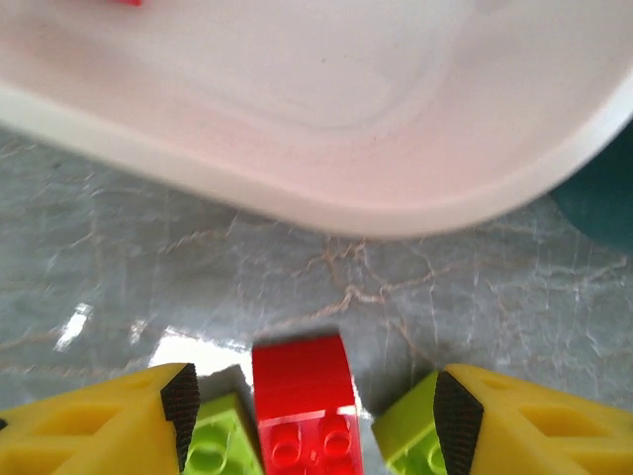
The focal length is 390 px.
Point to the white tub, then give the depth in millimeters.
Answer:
[346,119], 118 millimeters

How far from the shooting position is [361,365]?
141 mm

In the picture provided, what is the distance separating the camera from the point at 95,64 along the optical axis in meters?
0.105

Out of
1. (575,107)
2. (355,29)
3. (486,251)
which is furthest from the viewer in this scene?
(486,251)

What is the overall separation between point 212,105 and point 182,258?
4.9 cm

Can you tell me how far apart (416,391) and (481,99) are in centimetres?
9.8

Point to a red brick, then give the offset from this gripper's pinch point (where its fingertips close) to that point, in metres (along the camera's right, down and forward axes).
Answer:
(302, 381), offset (-0.004, 0.011, 0.030)

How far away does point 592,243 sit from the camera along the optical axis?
141 millimetres

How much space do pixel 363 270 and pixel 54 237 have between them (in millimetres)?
99

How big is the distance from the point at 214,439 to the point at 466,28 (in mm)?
151

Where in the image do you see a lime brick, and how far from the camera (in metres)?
(218, 445), 0.127 metres

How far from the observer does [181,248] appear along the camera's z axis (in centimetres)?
12.5

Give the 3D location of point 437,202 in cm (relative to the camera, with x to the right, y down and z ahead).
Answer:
(2.0, -0.6, 6.3)

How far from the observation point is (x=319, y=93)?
11.6cm

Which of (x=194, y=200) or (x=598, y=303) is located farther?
(x=598, y=303)

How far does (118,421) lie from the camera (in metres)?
0.063

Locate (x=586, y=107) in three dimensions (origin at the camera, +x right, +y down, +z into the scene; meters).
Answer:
(0.046, -0.022, 0.064)

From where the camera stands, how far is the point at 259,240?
0.416 ft

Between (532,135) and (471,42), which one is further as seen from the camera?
(471,42)

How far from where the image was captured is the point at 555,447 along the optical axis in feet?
0.186
